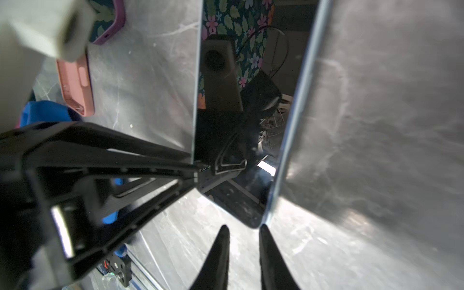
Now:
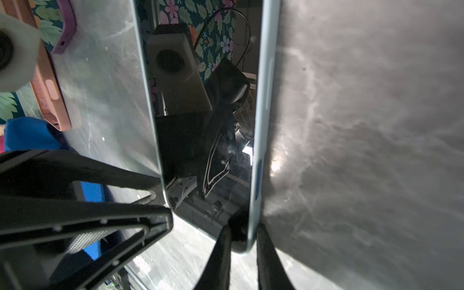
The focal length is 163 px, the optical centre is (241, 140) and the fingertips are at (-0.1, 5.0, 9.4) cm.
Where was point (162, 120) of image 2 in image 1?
[201, 111]
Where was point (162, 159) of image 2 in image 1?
[195, 141]
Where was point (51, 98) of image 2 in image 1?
[81, 84]
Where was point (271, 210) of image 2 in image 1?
[298, 190]
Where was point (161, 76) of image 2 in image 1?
[205, 71]
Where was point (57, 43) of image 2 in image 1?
[102, 35]
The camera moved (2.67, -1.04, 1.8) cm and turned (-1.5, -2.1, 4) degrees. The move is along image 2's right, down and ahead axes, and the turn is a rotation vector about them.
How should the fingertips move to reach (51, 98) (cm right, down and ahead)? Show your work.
Same point in image 1: (81, 84)
Lens distortion: small
Without the rotation = (81, 84) rotated by (1.5, 2.1, -4) degrees = (88, 92)
Parallax in x = 88 - 51 = 37 px
Pixels from centre = 88 - 241 = -153 px
Depth = (focal length * move right - pixels from centre * move ahead) / parallax = (163 * 2.67 - (-153) * 1.8) / 37 = (435.21 - (-275.4)) / 37 = 710.61 / 37 = 19.2 cm
Right of the camera: about -22.5 cm
Down from the camera: about -4.6 cm
Offset = (right, down, depth) - fingertips = (-22.5, -4.6, 19.2) - (-0.1, 5.0, 9.4) = (-22.4, -9.6, 9.8) cm
Between the fingers? no
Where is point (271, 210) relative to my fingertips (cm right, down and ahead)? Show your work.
Same point in image 1: (298, 190)
Lens distortion: small
Without the rotation = (298, 190) rotated by (1.5, 2.1, -4) degrees = (308, 182)
Parallax in x = 308 - 271 = 37 px
Pixels from centre = 308 - 241 = 67 px
Depth = (focal length * move right - pixels from centre * move ahead) / parallax = (163 * 2.67 - 67 * 1.8) / 37 = (435.21 - 120.6) / 37 = 314.61 / 37 = 8.5 cm
Right of the camera: about 1.5 cm
Down from the camera: about 3.4 cm
Offset = (right, down, depth) - fingertips = (1.5, 3.4, 8.5) - (-0.1, 5.0, 9.4) = (1.6, -1.6, -0.9) cm
Between the fingers? no
